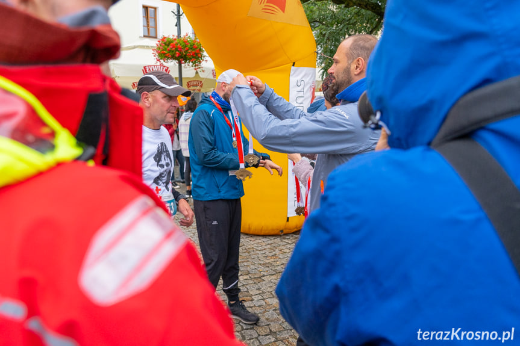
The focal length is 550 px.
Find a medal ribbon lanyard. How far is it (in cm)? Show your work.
Location: (238, 134)
Endpoints: (232, 97), (243, 168)
Size in pixels = sqrt((243 - 232)^2 + (168 - 97)^2) = 72 px
Real size: about 46.6 cm
Depth = focal length * real size / size in pixels = 550 * 46.6 / 72 = 356.0 cm
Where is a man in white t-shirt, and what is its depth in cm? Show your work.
Location: (160, 138)
Endpoints: (154, 71), (182, 225)
Size in pixels = sqrt((182 - 154)^2 + (225 - 71)^2) = 157 px
Real size: about 89.3 cm
Depth = focal length * real size / size in pixels = 550 * 89.3 / 157 = 312.8 cm
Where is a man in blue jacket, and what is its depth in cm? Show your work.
Location: (220, 189)
Endpoints: (217, 79), (233, 317)
Size in pixels = sqrt((233 - 217)^2 + (317 - 79)^2) = 239 px
Real size: about 151.2 cm
Depth = focal length * real size / size in pixels = 550 * 151.2 / 239 = 347.9 cm
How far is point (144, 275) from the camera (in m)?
1.318
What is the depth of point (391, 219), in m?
1.485
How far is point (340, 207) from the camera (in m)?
1.539
